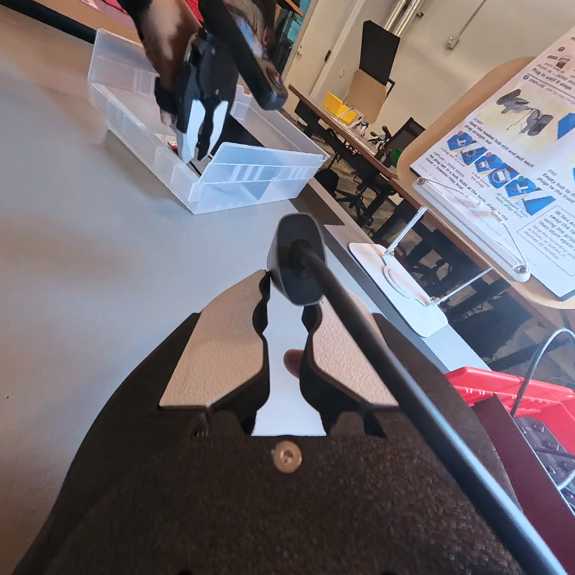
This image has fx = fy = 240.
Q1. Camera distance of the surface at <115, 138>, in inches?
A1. 13.0 inches

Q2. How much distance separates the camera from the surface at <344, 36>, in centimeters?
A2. 390.7 centimeters

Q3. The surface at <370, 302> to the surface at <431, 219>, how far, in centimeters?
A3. 130.8 centimeters

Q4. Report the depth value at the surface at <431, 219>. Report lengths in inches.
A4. 55.6 inches

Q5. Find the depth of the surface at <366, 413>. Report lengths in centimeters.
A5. 6.2 centimeters

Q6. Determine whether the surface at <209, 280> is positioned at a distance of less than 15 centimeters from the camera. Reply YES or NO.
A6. NO

